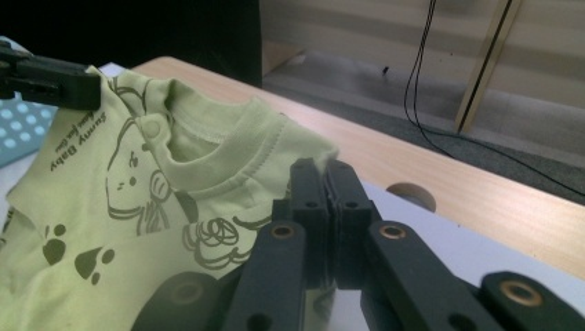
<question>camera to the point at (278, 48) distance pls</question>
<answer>approx. 1874 mm</answer>
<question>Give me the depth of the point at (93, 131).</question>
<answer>approx. 193 mm</answer>
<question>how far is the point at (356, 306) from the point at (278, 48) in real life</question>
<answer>approx. 1868 mm</answer>
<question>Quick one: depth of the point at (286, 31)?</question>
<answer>approx. 1539 mm</answer>
